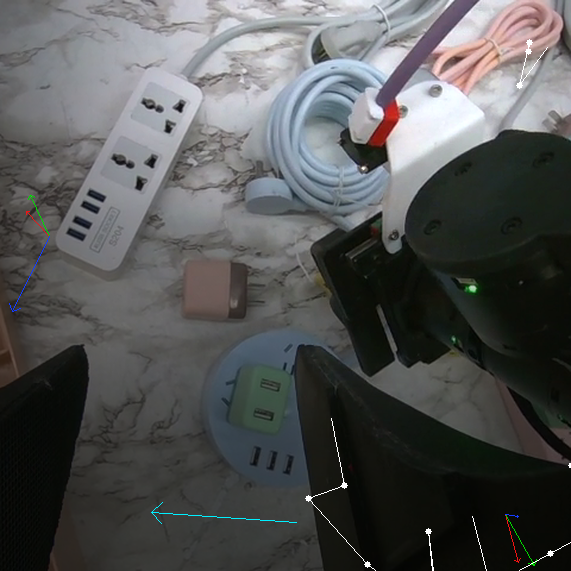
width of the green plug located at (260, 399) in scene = 0.034 meters
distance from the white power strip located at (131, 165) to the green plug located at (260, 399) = 0.186 meters
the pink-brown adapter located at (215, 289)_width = 0.045 meters
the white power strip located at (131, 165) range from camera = 0.369 meters
